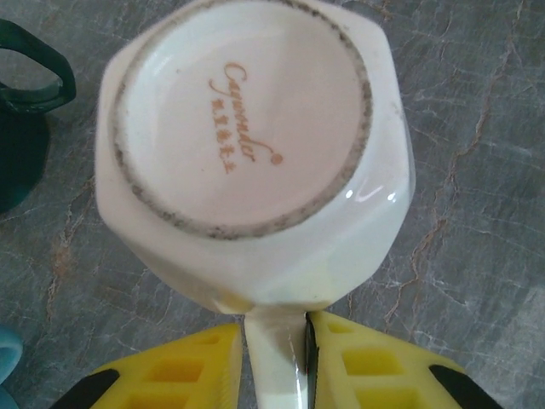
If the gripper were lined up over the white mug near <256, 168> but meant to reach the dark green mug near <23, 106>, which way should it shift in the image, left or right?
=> left
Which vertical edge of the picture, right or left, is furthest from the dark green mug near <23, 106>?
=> right
